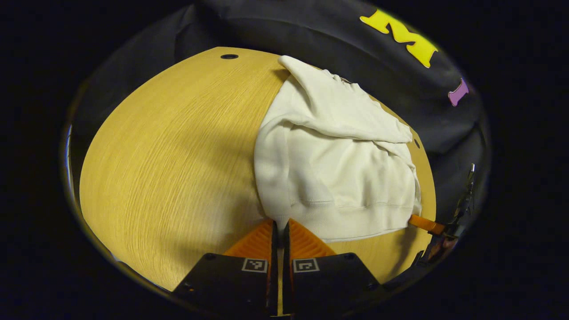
1. quick q: the point at (x=219, y=221) farther from cam than the point at (x=238, y=106)? Answer yes or no.
No.
2. Guess how far the point at (x=214, y=183) is from the lens. (in centimeters)
Approximately 13.8 cm.
3. does the point at (x=294, y=123) sit further than 10 cm away from the lens
Answer yes or no.
Yes.
4. What distance is the point at (x=170, y=181) from the camera at? (in centimeters)
Approximately 12.2 cm.
